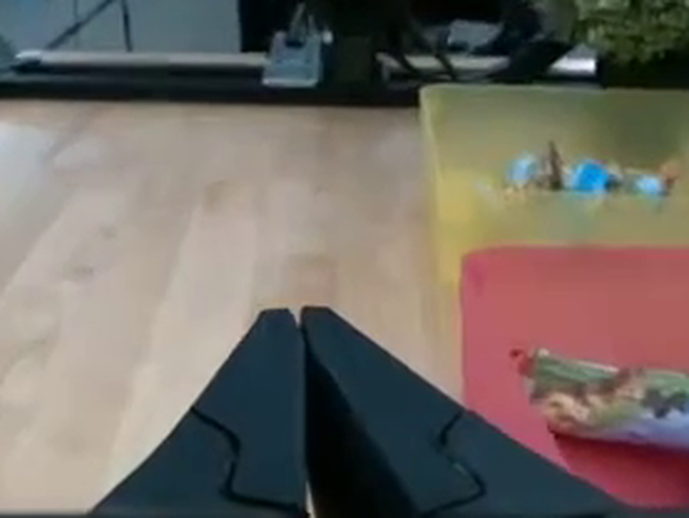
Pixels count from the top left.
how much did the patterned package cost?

Can't tell the price from the photo.

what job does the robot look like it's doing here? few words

sorting items into trays

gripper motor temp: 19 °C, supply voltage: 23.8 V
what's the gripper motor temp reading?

The gripper motor temp reads 19 °C.

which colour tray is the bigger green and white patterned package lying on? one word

red

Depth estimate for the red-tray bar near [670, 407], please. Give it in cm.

From the look of it, the red-tray bar near [670, 407] is 33.3 cm from the camera.

